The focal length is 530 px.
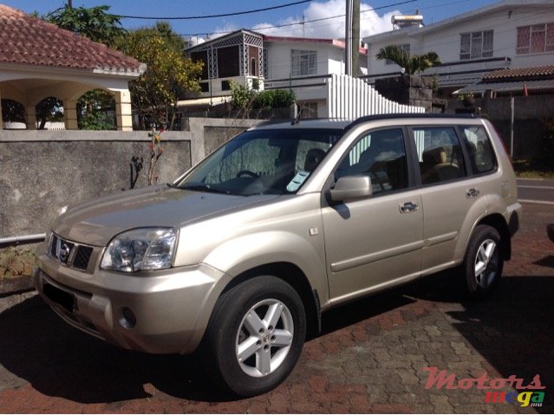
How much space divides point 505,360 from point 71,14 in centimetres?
1606

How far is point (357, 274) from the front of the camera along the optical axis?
3.97m

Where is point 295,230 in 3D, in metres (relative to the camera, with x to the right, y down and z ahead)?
(0.12, 0.15, 3.56)

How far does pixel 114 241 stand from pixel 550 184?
14791 millimetres

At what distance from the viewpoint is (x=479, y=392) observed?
348cm

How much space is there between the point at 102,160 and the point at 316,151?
12.8 feet

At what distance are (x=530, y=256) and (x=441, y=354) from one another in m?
3.63

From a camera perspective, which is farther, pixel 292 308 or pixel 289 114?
pixel 289 114

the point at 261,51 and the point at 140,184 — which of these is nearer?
the point at 140,184

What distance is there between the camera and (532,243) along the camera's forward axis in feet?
25.0

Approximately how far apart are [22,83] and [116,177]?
8.42 metres

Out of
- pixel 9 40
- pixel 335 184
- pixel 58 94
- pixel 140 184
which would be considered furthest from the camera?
pixel 58 94

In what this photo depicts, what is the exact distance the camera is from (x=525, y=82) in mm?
23819

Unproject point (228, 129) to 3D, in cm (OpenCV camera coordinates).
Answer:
(-79, -126, 861)

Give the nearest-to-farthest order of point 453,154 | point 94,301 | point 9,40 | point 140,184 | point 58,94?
point 94,301, point 453,154, point 140,184, point 9,40, point 58,94

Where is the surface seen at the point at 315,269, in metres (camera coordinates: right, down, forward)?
(0.26, 0.42, 3.66)

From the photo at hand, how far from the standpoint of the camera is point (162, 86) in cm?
1850

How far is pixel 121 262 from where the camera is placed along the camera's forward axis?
3145mm

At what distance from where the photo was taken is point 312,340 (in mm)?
4363

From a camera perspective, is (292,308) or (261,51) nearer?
(292,308)

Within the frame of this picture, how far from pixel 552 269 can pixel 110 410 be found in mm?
5285

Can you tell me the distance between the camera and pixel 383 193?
4230 mm

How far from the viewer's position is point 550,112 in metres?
18.7
